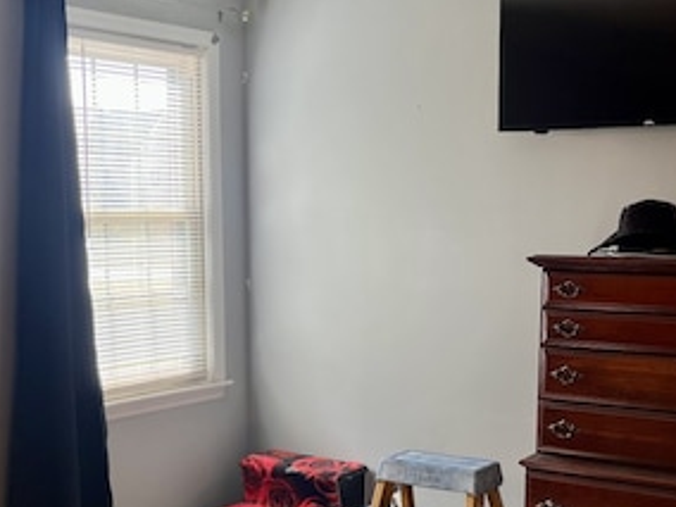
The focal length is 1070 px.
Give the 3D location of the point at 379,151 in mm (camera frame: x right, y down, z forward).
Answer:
(170, -405, 4372)

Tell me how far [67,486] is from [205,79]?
70.5 inches

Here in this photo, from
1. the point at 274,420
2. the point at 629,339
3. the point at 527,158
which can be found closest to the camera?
the point at 629,339

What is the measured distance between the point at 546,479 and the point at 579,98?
1324 millimetres

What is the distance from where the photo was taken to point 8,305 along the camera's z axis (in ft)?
12.4

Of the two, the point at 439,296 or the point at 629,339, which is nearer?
the point at 629,339

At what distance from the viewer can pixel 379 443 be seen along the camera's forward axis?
4.39 m

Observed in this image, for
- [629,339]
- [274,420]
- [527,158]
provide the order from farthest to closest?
1. [274,420]
2. [527,158]
3. [629,339]

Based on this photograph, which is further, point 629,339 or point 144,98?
point 144,98

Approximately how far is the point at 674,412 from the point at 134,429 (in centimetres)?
214

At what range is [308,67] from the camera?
4.57 m

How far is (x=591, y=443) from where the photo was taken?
333cm

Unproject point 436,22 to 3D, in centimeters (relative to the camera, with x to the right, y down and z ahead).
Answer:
(38, -87, 420)

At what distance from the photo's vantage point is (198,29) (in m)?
4.52

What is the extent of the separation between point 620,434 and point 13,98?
231 centimetres

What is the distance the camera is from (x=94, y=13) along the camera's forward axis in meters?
4.08

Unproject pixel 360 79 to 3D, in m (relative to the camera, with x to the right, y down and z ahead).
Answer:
(0.09, -0.69, 4.42)

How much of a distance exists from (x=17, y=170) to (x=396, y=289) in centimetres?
150

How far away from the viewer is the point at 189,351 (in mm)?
4575

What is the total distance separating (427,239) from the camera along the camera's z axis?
4.25 meters

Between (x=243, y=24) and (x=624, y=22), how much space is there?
176 cm

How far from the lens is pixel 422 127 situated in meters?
4.26
